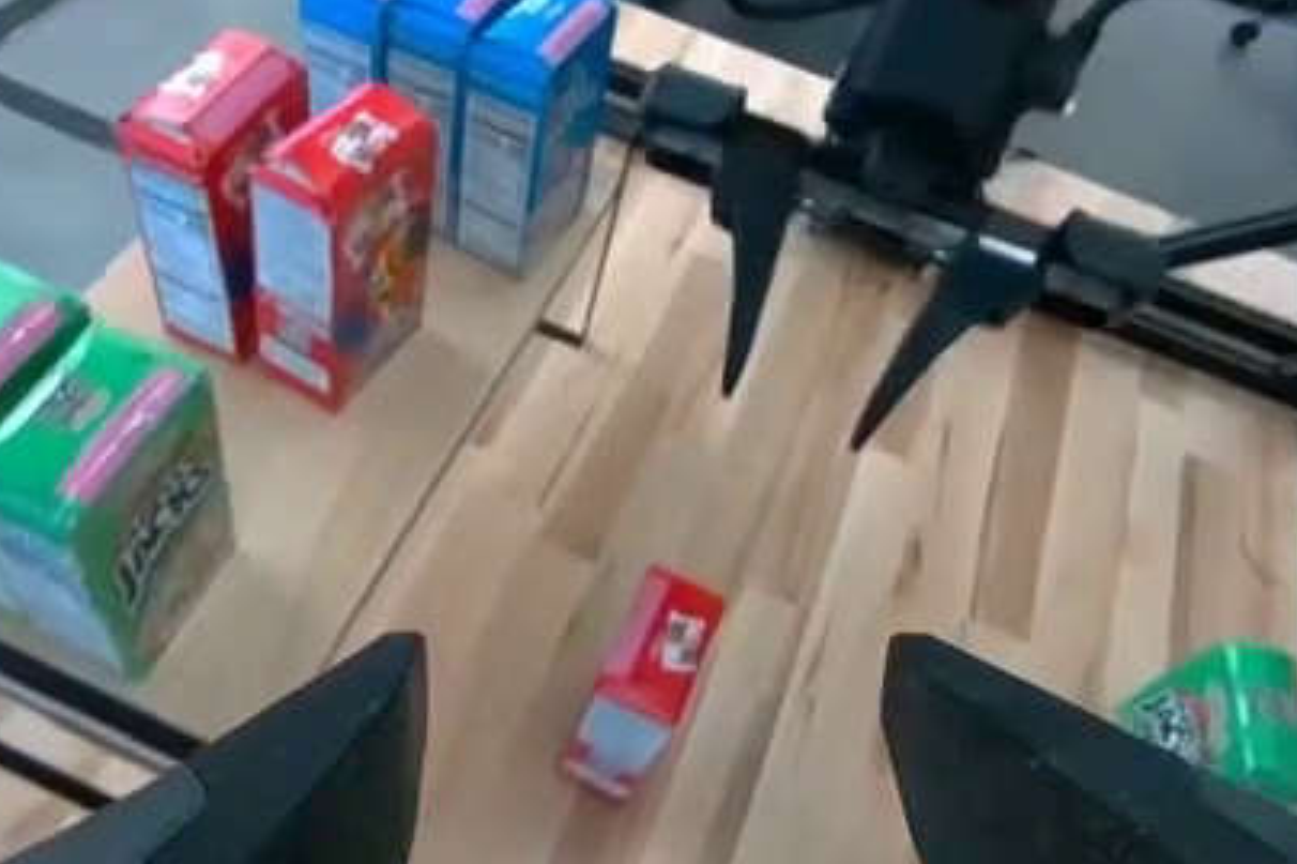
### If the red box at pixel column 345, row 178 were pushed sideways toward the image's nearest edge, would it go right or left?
left

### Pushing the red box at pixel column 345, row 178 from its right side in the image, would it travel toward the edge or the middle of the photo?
the edge

